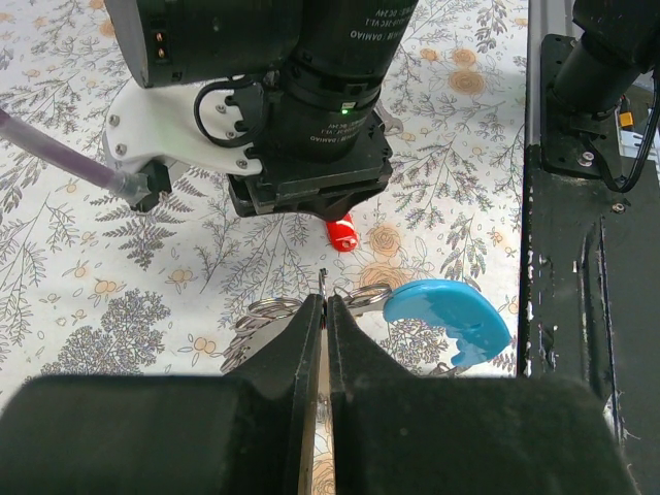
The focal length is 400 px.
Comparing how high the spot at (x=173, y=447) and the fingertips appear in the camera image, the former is lower.
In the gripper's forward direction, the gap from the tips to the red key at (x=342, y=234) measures 14.0 cm.
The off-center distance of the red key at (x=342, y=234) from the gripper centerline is 1.3 cm right.
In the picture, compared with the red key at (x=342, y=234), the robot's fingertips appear lower.
